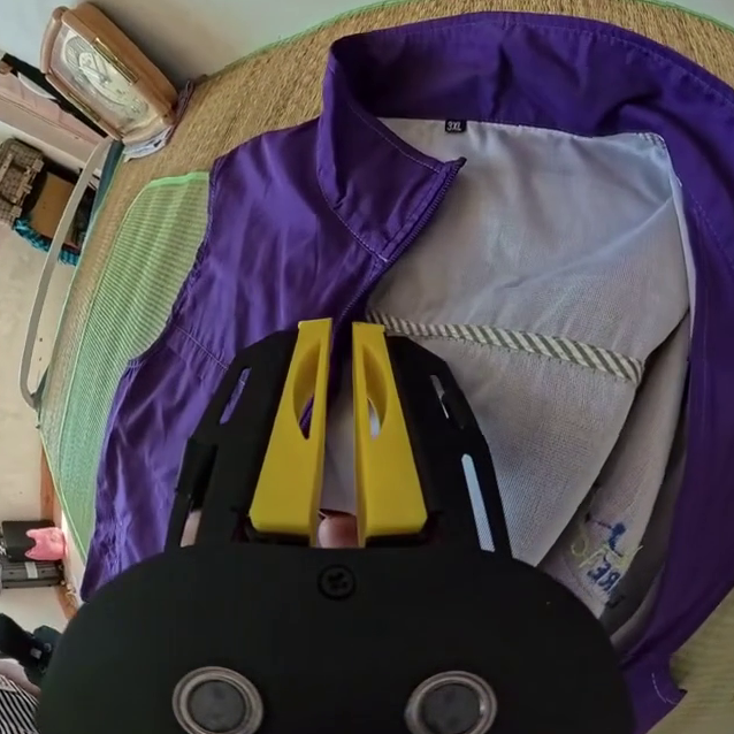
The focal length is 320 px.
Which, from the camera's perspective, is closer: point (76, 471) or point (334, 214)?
point (334, 214)

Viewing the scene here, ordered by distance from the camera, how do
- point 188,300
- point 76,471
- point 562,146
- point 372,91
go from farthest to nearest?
1. point 76,471
2. point 188,300
3. point 372,91
4. point 562,146

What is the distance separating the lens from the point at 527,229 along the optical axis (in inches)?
6.24

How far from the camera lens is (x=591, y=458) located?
10.7cm

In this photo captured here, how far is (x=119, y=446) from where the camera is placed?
32.0 cm

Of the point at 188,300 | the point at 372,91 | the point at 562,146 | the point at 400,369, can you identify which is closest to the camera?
the point at 400,369

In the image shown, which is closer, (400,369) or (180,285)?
(400,369)

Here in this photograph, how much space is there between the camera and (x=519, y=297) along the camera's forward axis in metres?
0.13

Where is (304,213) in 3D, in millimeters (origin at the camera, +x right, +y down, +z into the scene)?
(-45, -112, 217)

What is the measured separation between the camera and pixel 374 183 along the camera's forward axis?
18.9 cm

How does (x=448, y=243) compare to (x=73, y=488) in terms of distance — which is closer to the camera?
(x=448, y=243)

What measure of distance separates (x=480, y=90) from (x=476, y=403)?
0.20 m

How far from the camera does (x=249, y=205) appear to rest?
264mm

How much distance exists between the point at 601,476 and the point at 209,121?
60.2 centimetres

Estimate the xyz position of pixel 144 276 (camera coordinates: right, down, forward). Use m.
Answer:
(-0.318, -0.124, 0.379)

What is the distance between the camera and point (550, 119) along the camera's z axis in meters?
0.15

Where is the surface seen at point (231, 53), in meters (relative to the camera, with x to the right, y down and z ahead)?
(-0.222, -0.533, 0.352)

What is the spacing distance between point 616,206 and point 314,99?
29.9 centimetres

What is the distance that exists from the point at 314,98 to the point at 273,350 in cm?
31.9

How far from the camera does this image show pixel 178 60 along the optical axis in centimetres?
37.2

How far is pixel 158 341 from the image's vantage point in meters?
0.31

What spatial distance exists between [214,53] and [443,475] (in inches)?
27.44

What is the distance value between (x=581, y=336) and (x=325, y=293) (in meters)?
0.15
